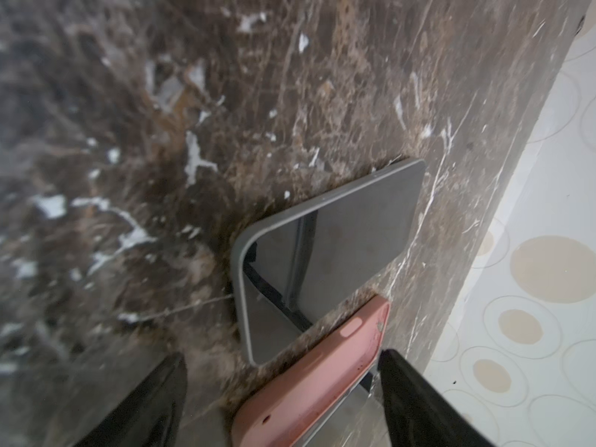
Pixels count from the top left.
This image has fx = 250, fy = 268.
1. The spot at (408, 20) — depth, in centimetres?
12.0
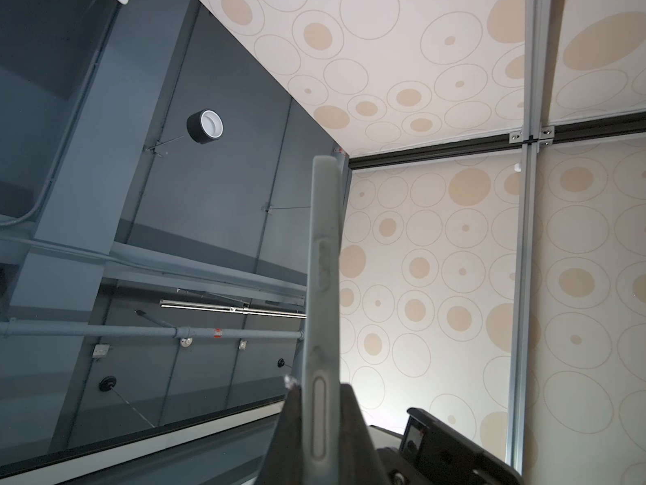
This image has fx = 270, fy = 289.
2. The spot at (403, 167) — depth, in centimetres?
88.6
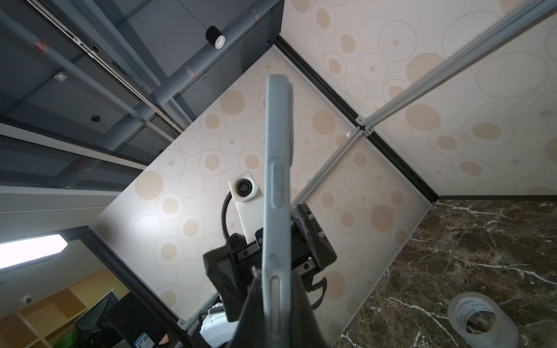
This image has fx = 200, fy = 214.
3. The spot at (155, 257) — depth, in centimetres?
71.7
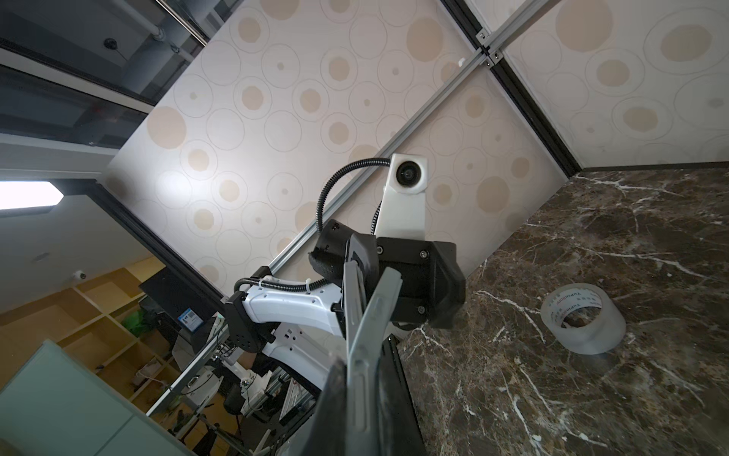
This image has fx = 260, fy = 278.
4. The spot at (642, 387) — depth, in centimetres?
32.6
